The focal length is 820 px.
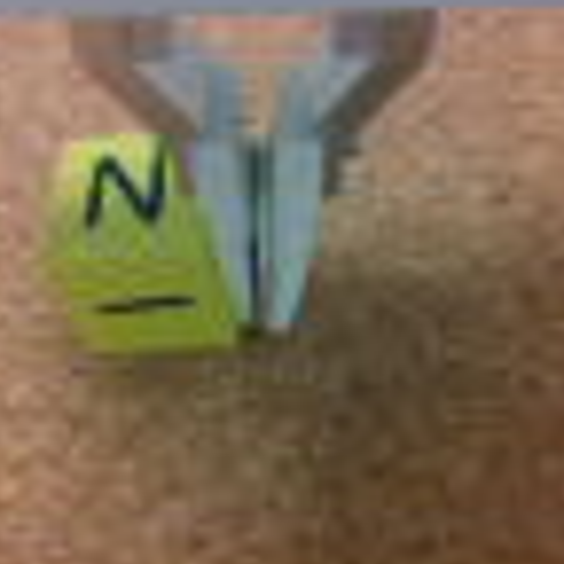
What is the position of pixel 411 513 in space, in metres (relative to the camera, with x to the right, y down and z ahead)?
(0.024, 0.043, 0.156)

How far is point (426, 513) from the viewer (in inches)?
6.11

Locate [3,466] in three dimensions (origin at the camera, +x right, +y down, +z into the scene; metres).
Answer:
(-0.058, 0.039, 0.174)

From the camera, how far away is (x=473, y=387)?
0.554 ft

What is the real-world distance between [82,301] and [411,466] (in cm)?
12.3

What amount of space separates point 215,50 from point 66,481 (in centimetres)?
13.6

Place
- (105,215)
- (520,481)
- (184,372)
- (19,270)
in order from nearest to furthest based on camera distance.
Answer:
(520,481), (184,372), (19,270), (105,215)

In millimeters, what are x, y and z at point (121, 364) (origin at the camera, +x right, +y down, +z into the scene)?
(-36, 18, 185)

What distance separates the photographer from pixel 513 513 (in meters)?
0.153

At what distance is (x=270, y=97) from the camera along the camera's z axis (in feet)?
0.755

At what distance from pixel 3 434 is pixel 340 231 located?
3.51 inches

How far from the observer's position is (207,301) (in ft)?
0.711

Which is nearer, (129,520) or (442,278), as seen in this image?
(129,520)

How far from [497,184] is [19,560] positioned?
0.135m

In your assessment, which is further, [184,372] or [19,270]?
[19,270]

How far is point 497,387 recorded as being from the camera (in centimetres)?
16.8

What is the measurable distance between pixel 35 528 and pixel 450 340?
93mm

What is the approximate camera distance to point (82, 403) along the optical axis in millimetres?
181

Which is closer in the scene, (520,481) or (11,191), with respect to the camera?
(520,481)

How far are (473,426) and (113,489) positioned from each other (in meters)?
0.073

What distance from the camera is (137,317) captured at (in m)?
0.252

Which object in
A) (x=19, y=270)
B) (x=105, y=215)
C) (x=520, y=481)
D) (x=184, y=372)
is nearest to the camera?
(x=520, y=481)

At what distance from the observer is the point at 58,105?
0.243 meters
